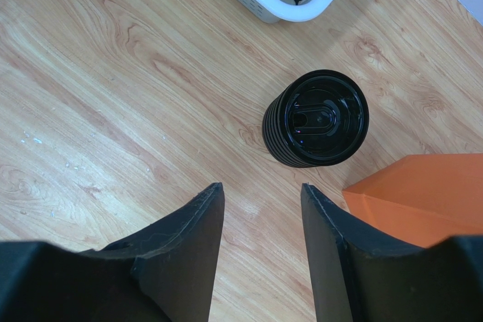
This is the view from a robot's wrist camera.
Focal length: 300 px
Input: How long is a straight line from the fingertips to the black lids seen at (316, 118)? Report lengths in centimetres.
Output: My estimate: 16.0 cm.
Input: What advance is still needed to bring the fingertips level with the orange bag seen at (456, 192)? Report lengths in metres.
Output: Roughly 0.046 m.
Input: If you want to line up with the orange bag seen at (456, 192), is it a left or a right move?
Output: The orange bag seen at (456, 192)? right.
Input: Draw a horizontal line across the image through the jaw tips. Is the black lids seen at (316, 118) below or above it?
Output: The black lids seen at (316, 118) appears above the jaw tips in the image.
